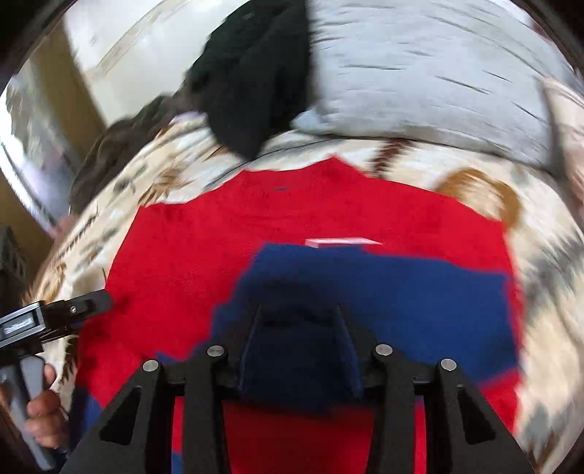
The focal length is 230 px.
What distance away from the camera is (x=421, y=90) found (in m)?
0.20

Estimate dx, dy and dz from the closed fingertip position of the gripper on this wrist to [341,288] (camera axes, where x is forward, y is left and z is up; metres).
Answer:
(0.006, -0.027, 0.012)

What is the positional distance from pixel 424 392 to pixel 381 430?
0.105 ft

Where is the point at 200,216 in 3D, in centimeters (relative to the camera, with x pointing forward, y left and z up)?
(23.0, 10.5, 3.6)

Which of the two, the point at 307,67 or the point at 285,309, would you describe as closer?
the point at 285,309

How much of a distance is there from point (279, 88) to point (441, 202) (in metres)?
0.27

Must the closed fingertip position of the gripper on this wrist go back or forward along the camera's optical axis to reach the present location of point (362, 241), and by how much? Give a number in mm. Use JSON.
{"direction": "forward", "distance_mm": 41}

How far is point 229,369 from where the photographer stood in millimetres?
69

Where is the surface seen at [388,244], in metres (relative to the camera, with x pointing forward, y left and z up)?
(0.157, -0.069, 0.003)

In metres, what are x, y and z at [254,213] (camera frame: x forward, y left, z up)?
(0.215, 0.041, 0.035)

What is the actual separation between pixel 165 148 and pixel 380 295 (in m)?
0.53

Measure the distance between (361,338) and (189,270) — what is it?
6.28 inches

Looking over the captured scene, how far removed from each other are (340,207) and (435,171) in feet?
0.46

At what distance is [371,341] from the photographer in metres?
0.08

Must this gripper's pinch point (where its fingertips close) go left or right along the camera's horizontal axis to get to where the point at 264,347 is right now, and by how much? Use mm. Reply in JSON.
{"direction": "left", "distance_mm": 20}

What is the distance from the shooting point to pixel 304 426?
0.10 m

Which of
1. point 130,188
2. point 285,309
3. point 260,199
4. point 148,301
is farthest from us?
point 130,188

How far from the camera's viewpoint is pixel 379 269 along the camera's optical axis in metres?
0.14

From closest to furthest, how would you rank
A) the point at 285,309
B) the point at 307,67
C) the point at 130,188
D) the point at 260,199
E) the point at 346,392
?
1. the point at 346,392
2. the point at 285,309
3. the point at 260,199
4. the point at 307,67
5. the point at 130,188

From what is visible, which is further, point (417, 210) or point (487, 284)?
point (417, 210)

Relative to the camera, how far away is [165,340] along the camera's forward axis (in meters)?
0.14

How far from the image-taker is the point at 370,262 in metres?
0.14

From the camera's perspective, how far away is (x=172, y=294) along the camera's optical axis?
170 mm

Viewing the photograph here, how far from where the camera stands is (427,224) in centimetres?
16.4

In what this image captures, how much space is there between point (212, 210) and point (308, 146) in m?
0.17

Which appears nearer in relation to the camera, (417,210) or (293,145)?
(417,210)

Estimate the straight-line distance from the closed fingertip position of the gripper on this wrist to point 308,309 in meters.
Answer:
0.007
